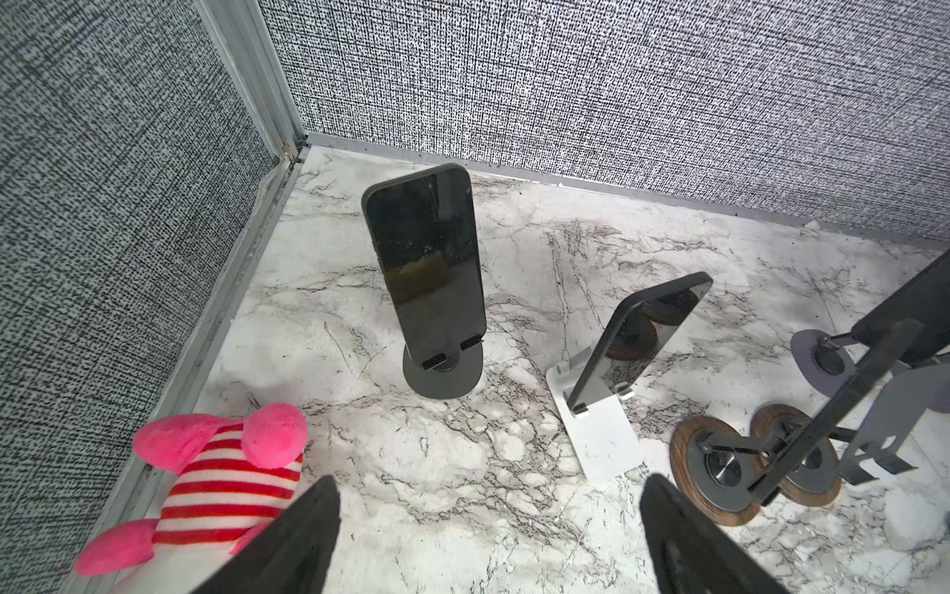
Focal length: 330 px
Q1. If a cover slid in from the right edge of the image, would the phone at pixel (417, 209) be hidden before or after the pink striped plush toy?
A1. before

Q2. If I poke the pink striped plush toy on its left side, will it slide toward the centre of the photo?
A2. yes

